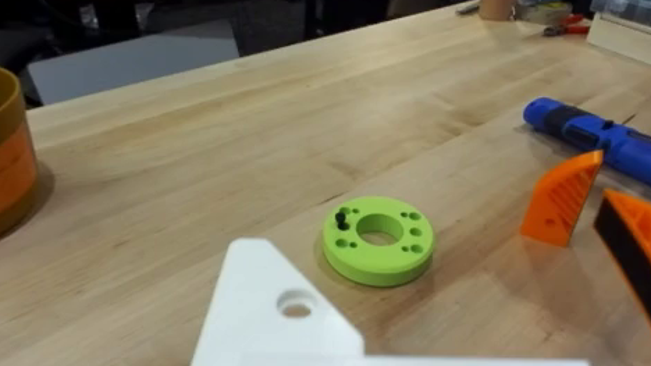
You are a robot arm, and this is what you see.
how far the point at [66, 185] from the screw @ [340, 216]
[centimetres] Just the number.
24.6

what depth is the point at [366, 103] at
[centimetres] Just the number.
61.0

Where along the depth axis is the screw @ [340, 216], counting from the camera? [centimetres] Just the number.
40.8

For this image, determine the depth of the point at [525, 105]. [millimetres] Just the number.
624

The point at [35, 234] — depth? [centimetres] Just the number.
41.2

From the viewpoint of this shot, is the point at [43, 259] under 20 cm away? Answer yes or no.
No.

